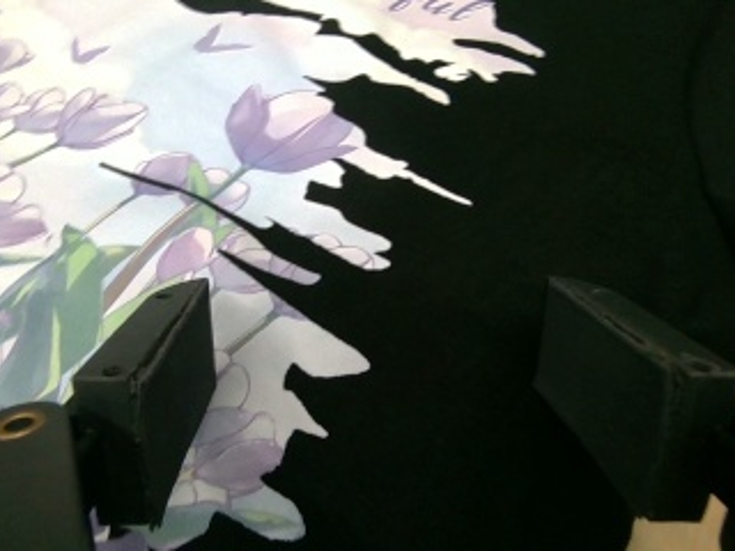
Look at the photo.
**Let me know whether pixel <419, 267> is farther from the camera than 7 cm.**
Yes.

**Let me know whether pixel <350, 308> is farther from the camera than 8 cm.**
Yes.

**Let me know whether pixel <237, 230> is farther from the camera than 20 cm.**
No.

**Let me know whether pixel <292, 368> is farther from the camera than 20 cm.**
No.

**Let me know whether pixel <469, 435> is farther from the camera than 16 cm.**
No.

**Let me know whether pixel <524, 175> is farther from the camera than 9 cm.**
Yes.

